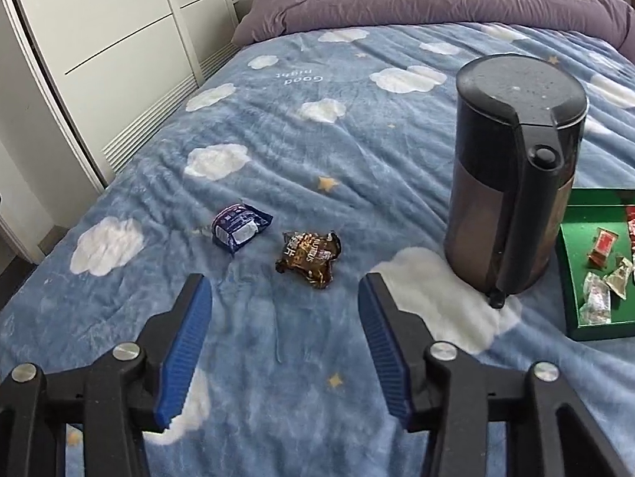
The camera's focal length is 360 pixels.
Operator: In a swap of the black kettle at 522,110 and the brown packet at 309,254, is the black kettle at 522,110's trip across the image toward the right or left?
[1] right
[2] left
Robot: 2
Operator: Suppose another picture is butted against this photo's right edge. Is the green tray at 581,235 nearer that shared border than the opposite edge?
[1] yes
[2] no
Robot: 1
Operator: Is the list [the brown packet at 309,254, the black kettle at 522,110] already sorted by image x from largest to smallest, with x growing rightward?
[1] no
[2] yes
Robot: 1
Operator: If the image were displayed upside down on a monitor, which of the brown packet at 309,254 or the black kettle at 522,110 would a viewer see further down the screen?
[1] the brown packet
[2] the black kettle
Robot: 2
